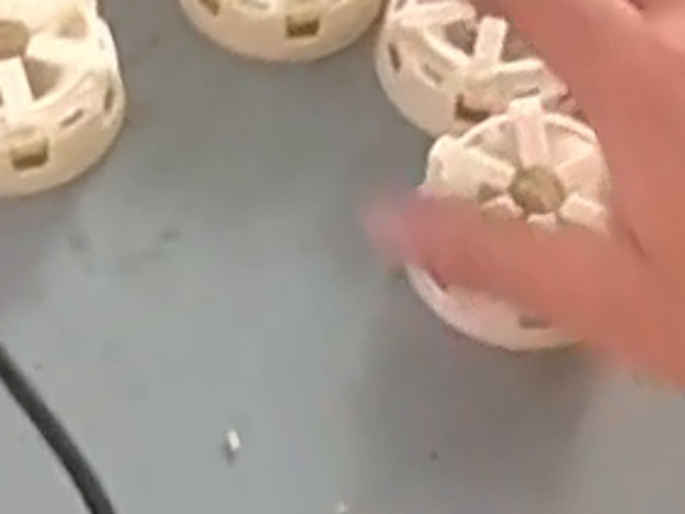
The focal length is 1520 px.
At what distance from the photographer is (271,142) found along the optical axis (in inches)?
18.17

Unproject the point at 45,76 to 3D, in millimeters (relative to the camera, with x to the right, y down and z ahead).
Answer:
(-86, -52, 438)

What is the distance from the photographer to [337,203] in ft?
1.470

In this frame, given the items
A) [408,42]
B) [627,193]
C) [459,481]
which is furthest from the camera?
[408,42]

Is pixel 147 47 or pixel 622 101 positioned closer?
pixel 622 101

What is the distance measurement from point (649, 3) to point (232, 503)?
0.165 meters

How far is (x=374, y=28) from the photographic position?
0.480 m

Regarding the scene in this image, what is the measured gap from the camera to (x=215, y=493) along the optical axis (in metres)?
0.401

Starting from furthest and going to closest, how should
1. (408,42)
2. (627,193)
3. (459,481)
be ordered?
(408,42), (459,481), (627,193)

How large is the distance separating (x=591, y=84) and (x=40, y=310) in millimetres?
172

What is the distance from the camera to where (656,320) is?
338mm

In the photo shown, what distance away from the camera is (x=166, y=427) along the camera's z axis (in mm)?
410

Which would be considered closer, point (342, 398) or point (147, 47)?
point (342, 398)

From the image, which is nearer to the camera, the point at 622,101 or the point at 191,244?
the point at 622,101

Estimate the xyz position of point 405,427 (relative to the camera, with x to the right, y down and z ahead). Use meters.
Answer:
(0.017, 0.046, 0.411)

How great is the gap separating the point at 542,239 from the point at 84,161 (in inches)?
6.42

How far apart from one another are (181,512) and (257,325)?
6.0 cm

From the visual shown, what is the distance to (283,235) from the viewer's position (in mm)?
442

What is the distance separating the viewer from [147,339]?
0.425 m

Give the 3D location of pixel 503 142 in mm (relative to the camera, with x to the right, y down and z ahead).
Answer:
(46, -33, 438)

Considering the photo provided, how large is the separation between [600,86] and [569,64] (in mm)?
10

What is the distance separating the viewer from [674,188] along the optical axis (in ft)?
1.093

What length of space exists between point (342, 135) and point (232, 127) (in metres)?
0.034
